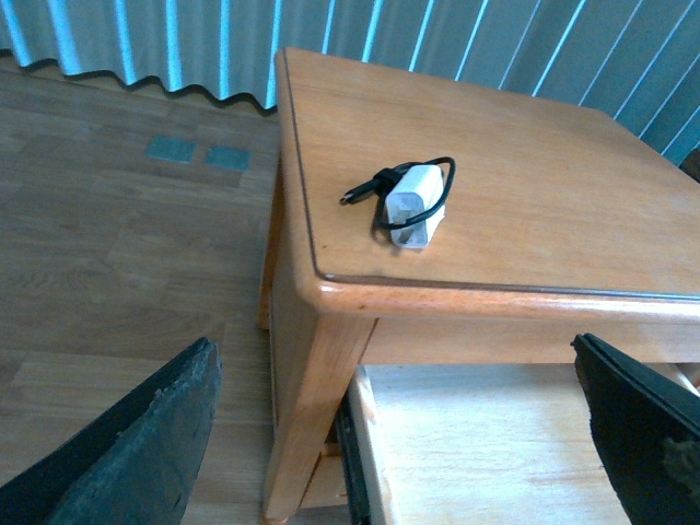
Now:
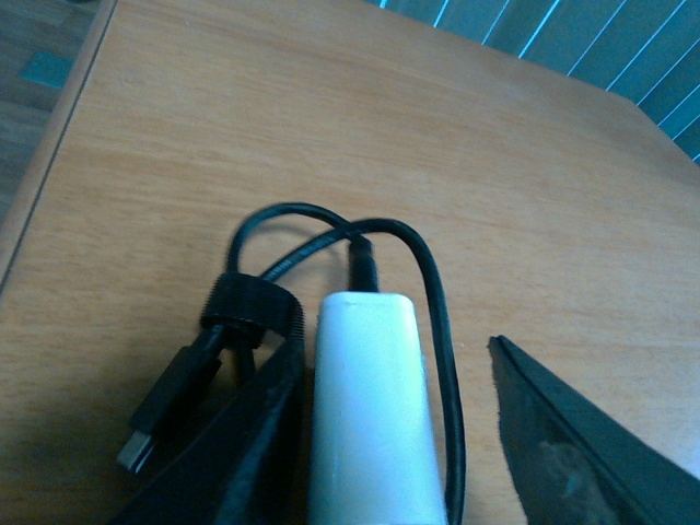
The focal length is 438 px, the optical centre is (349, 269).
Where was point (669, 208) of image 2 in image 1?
[616, 169]
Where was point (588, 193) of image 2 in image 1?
[555, 161]
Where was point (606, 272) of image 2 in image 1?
[559, 193]
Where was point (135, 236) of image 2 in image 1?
[336, 169]
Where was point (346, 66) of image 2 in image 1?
[402, 106]
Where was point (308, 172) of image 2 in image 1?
[395, 151]
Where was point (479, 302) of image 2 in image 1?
[483, 197]
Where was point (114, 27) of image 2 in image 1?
[293, 98]
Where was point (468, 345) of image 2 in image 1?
[478, 209]
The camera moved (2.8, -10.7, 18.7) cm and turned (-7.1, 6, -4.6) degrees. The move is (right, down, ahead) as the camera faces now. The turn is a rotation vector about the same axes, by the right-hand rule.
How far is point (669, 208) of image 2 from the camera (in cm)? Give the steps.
Match in image 1: (616, 169)
Lens distortion: small
Without the rotation = (616, 169) rotated by (7.1, -6, 4.6) degrees = (573, 137)
Disparity in x = 573 - 669 = -96 px
Pixels from centre = 573 - 349 = 224 px
Depth = (focal length × move right - pixels from centre × move ahead) / disparity = (438 × 2.8 - 224 × 18.7) / (-96) = (1226.4 - 4188.8) / (-96) = -2962.4 / (-96) = 30.9 cm
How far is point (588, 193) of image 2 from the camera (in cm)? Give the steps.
Match in image 1: (555, 161)
Lens distortion: small
Without the rotation = (555, 161) rotated by (7.1, -6, 4.6) degrees = (518, 123)
Disparity in x = 518 - 588 = -70 px
Pixels from centre = 518 - 349 = 169 px
Depth = (focal length × move right - pixels from centre × move ahead) / disparity = (438 × 2.8 - 169 × 18.7) / (-70) = (1226.4 - 3160.3) / (-70) = -1933.9 / (-70) = 27.6 cm
